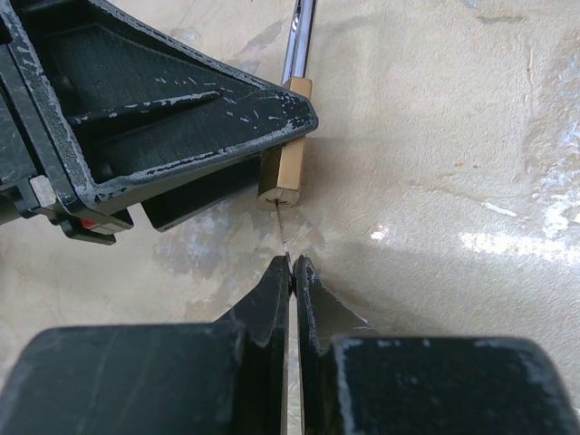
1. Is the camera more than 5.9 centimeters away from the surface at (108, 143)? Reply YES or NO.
YES
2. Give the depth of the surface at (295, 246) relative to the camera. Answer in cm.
18.4 centimeters
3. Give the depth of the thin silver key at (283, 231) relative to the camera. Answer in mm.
190 millimeters
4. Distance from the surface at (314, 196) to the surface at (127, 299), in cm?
15.4 centimeters
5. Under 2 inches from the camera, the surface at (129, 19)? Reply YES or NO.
NO
